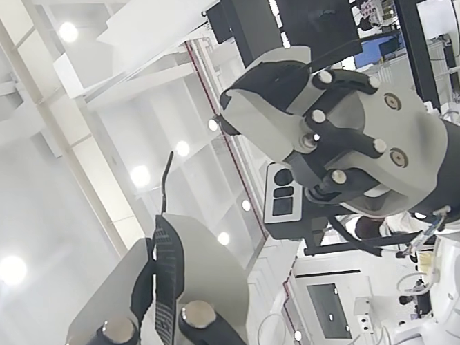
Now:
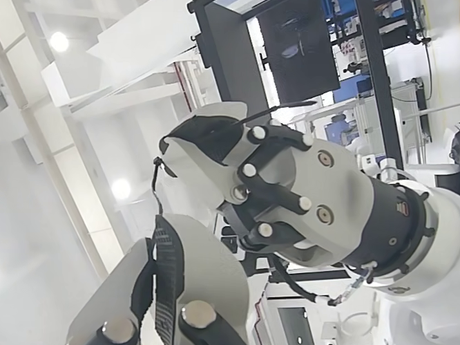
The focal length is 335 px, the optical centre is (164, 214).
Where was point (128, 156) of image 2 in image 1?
[146, 142]
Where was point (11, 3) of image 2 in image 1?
out of view
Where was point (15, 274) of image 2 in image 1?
[45, 267]
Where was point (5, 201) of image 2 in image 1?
[29, 196]
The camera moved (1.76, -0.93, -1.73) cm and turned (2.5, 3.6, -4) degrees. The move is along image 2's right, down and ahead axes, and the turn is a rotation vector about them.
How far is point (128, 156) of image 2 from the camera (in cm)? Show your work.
In image 1: (146, 142)
Lens distortion: small
Without the rotation = (146, 142) rotated by (-2.5, -3.6, 4) degrees = (130, 155)
Shift in x = 130 - 128 = 2 px, too small to triangulate
Estimated depth ≈ 386.0 cm
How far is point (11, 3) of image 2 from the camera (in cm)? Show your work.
In image 1: out of view, so can't triangulate
Estimated depth ≈ 280.4 cm
